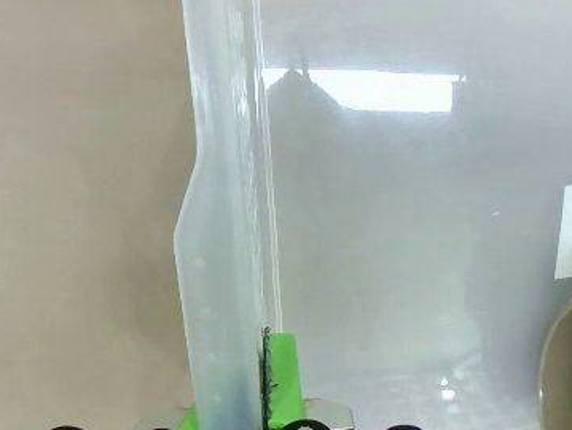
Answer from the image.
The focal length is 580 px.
At what distance from the camera does point (287, 51) appear?
A) 17.5 centimeters B) 28.6 centimeters
Answer: A)
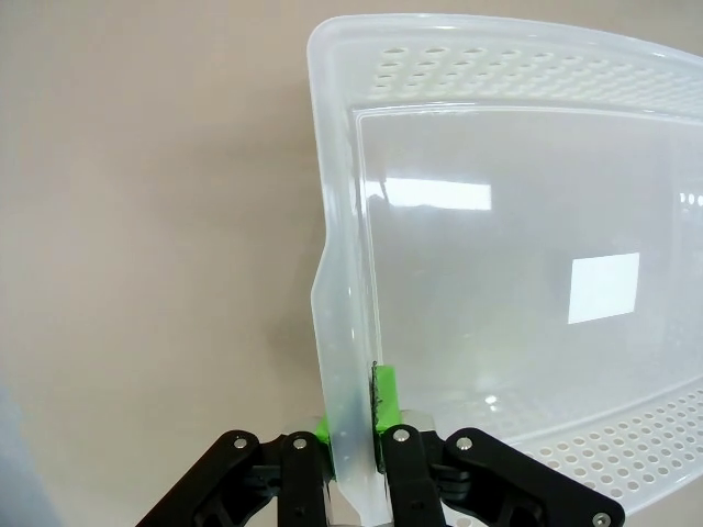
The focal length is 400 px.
At what distance from the camera does point (667, 163) appear?
A) 17.3 centimeters B) 24.8 centimeters
Answer: A)
